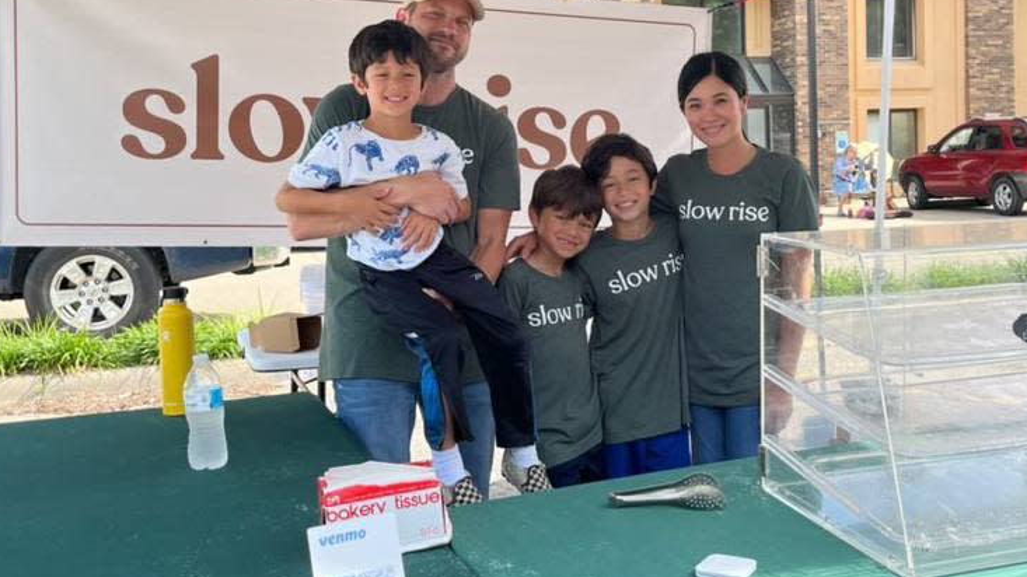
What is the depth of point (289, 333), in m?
4.07
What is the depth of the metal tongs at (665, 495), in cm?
195.4
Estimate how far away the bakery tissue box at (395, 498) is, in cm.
174.5
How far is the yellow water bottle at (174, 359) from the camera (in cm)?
271.5
